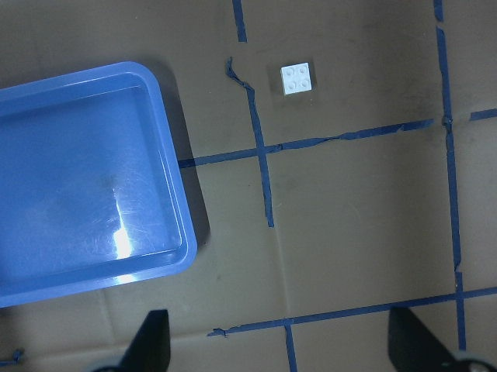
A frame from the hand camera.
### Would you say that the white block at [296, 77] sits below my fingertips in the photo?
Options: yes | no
no

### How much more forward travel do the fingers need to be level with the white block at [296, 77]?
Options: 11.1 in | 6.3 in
11.1 in

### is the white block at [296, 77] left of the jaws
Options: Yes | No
No

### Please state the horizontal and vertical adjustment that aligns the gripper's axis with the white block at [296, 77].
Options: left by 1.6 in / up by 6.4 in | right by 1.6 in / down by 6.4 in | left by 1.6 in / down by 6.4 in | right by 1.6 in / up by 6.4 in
right by 1.6 in / up by 6.4 in

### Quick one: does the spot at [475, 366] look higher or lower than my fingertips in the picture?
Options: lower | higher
lower

